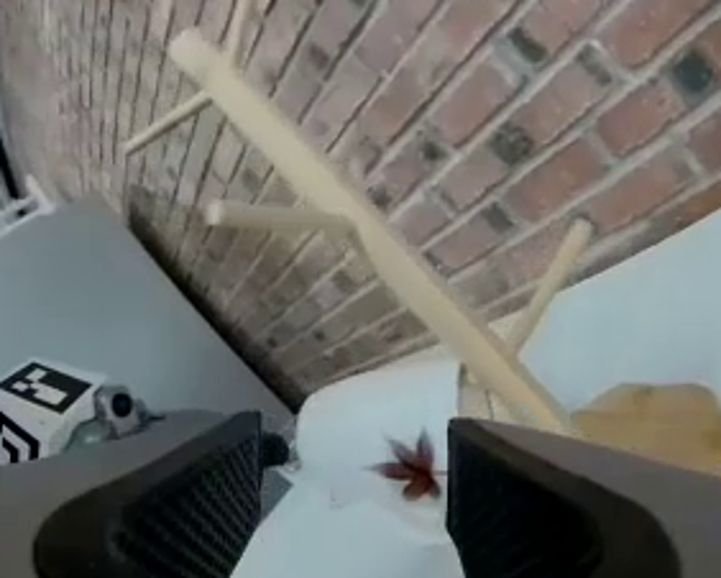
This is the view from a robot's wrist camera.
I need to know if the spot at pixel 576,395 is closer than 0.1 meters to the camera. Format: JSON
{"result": false}
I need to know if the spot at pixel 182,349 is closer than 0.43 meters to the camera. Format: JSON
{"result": false}
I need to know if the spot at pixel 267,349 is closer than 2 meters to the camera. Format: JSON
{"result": true}
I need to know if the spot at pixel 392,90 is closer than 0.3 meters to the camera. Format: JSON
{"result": false}
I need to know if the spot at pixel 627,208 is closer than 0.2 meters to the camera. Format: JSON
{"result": false}
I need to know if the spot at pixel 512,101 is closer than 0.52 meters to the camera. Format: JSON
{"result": true}
